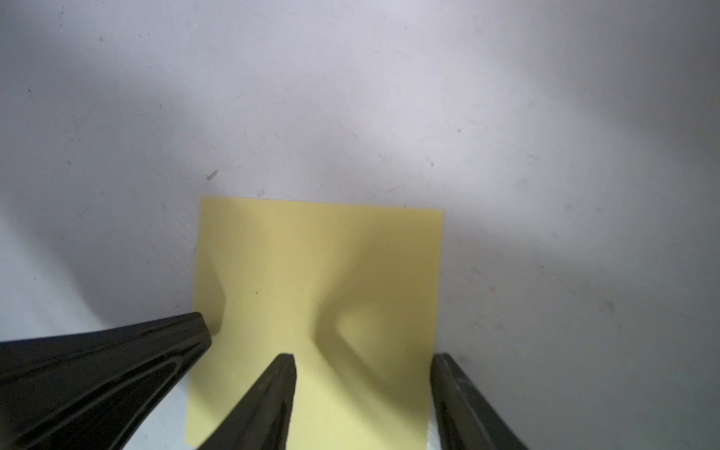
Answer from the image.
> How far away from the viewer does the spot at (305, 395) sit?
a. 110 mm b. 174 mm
a.
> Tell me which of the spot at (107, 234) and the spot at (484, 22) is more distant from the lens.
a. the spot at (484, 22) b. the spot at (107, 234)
b.
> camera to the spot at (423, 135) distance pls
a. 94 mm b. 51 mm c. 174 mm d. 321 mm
a.
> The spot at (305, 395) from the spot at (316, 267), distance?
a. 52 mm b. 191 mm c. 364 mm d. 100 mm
a.
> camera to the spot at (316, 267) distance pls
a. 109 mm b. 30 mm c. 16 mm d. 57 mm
a.
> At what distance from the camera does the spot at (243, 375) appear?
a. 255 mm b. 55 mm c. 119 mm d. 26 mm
c.
